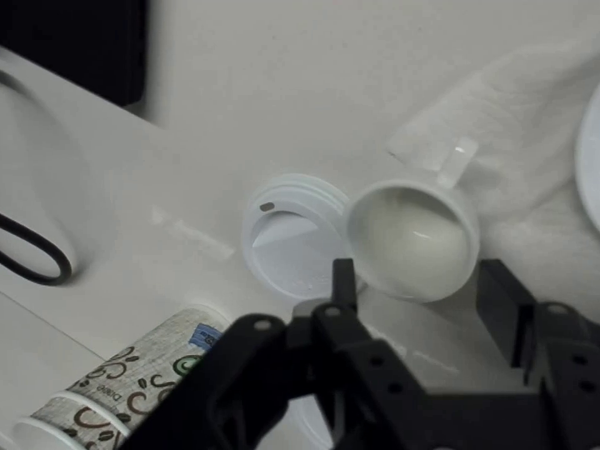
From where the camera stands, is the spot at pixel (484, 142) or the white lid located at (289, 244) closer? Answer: the spot at pixel (484, 142)
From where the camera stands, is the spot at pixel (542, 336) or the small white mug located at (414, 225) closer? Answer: the spot at pixel (542, 336)
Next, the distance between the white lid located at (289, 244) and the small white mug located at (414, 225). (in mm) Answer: ~85 millimetres
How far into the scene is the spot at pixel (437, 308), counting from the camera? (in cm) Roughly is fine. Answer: ~27 centimetres
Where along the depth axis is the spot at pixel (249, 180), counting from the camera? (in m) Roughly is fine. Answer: ~0.30 metres
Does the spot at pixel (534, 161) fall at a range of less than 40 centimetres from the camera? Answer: yep
